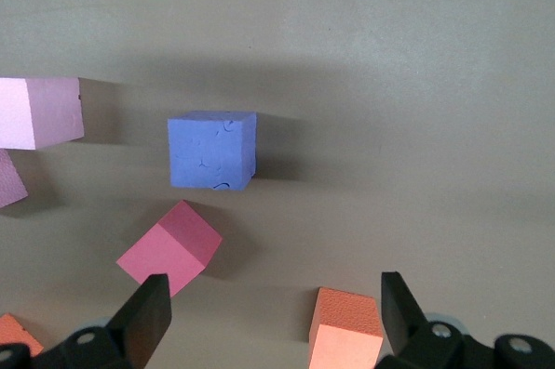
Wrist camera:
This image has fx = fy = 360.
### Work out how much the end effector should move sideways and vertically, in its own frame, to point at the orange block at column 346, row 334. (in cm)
5.5 cm right / 12.9 cm down.

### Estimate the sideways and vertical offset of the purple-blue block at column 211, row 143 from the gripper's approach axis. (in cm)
6.0 cm left / 4.7 cm up.

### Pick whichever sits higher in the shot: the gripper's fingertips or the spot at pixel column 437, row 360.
The gripper's fingertips.

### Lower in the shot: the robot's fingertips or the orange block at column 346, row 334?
The orange block at column 346, row 334.

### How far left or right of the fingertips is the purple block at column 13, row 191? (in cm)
28.0 cm left.

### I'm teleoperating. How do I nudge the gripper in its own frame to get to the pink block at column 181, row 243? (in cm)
9.3 cm left / 4.4 cm down / 15.2 cm forward.

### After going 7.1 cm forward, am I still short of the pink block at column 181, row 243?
Yes.

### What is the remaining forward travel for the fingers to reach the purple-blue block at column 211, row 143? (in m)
0.138 m.

